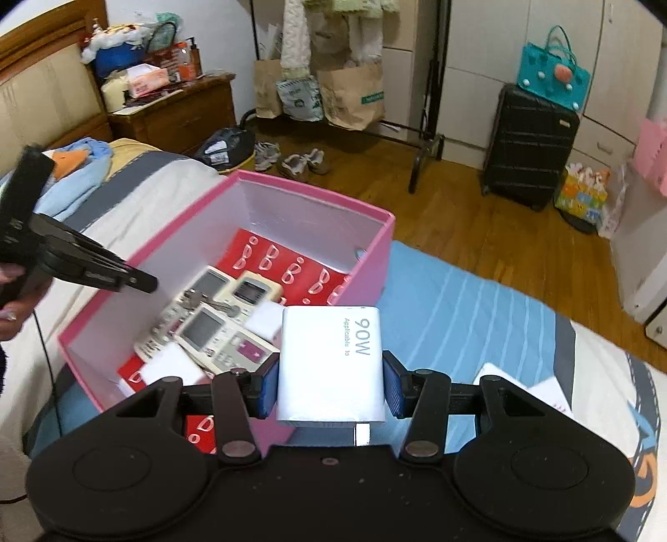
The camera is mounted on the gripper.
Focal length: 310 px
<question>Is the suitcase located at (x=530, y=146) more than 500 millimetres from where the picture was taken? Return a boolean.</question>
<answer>true</answer>
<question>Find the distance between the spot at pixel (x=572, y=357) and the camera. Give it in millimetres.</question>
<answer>291 millimetres</answer>
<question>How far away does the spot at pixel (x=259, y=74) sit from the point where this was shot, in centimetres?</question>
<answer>129.7 centimetres</answer>
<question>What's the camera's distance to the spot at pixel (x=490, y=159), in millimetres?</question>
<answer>1152 millimetres</answer>
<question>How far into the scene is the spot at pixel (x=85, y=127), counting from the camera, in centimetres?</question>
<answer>69.3 centimetres</answer>
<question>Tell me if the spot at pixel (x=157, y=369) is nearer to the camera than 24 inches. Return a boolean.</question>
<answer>true</answer>
